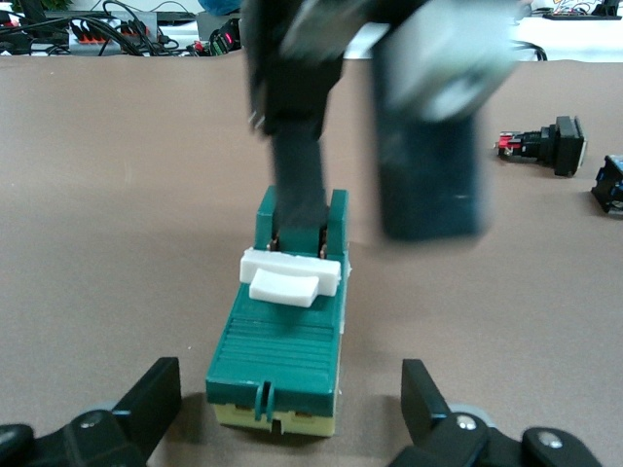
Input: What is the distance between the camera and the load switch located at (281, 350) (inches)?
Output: 5.3
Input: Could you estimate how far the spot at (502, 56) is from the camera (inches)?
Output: 3.5
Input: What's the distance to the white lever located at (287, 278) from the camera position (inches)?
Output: 6.0
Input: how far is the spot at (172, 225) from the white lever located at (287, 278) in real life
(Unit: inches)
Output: 5.1
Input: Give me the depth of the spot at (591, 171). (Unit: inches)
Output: 12.2
